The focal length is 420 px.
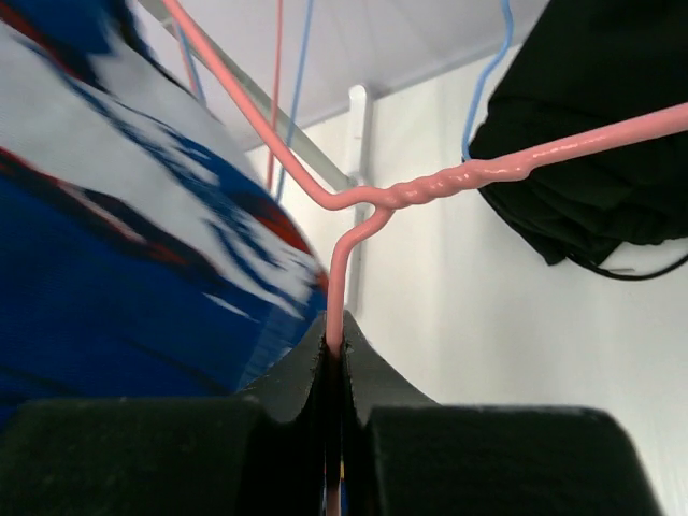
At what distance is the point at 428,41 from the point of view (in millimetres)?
576

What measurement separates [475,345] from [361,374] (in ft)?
1.253

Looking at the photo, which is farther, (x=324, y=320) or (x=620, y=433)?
(x=324, y=320)

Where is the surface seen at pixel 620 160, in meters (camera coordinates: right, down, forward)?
(0.171, -0.062, 0.257)

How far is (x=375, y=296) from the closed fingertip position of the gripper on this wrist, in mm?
390

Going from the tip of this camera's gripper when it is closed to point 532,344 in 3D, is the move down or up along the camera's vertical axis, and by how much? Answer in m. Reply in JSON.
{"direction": "down", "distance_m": 0.061}

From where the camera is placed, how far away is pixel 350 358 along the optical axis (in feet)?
0.332

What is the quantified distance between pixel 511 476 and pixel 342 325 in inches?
3.83

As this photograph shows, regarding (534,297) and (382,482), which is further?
(534,297)

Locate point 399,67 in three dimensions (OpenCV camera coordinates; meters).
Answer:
(0.082, -0.288, 0.621)

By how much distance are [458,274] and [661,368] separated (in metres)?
0.203

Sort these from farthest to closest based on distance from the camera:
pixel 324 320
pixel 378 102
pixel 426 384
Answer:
pixel 378 102 → pixel 426 384 → pixel 324 320

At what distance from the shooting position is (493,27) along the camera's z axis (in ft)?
1.800

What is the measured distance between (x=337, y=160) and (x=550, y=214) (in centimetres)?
41.9

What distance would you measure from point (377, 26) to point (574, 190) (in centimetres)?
41.0

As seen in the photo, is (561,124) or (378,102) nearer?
(561,124)

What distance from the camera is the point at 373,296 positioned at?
0.538m

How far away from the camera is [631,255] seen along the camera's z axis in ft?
1.270

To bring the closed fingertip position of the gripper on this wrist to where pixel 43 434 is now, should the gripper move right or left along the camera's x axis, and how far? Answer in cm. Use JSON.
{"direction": "left", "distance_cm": 2.0}

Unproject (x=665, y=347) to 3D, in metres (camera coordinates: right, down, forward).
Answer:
(0.272, 0.073, 0.351)

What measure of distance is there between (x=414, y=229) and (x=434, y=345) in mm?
150

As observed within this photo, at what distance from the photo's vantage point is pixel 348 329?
0.125m

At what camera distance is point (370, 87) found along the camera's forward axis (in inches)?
25.96

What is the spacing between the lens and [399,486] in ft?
0.100

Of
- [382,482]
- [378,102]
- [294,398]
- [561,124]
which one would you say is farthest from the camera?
[378,102]

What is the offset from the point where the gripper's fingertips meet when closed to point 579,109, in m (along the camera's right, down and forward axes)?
(0.138, -0.107, 0.088)

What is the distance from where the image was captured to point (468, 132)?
0.495 metres
